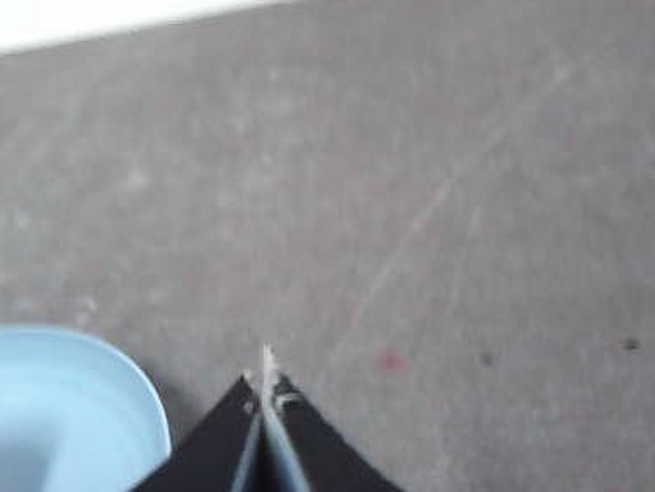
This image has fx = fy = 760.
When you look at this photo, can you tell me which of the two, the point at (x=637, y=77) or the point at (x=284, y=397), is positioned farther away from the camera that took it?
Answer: point at (x=637, y=77)
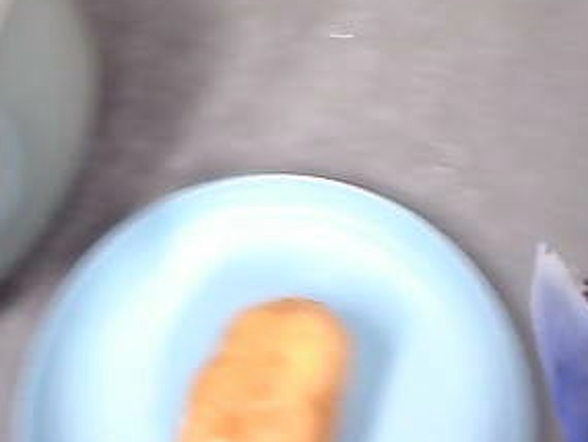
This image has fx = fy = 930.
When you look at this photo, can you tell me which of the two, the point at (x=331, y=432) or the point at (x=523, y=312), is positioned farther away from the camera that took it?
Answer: point at (x=523, y=312)
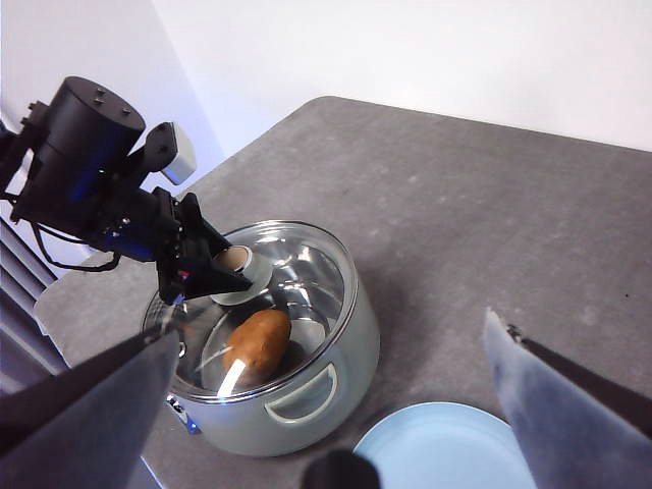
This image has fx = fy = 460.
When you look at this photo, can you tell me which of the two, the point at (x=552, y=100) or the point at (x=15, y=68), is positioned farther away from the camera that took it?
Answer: point at (x=15, y=68)
